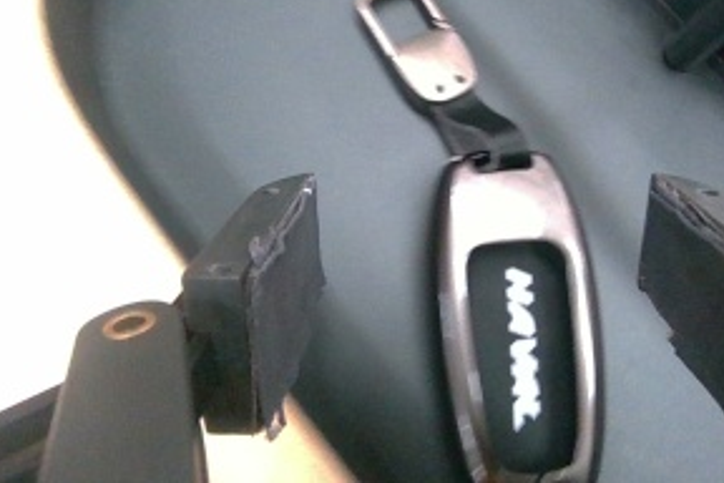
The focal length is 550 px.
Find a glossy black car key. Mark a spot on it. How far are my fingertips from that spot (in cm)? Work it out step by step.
Where the fingertips would meet: at (477, 212), depth ≈ 11.2 cm
Glossy black car key: at (519, 300), depth ≈ 13.9 cm
Forward = object depth − fingertip depth = 13.9 − 11.2 = 2.7 cm
Right of the fingertips ≈ 1.3 cm
Down from the fingertips ≈ 2.4 cm
Straight-line distance = √(forward² + right² + down²) = √(2.7² + 1.3² + 2.4²) = 3.8 cm
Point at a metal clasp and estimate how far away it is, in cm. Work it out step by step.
Location: (428, 59)
Opposite edges: (390, 58), (444, 20)
Size in the image = √((444 − 390)² + (58 − 20)²) = 66 px
Real size ≈ 2.0 cm
Distance from the camera = focal length × real size ÷ size in the image = 550 × 2.0 ÷ 66 = 16.7 cm
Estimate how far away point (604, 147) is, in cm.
15.9
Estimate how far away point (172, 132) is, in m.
0.151
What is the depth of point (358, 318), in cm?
14.2
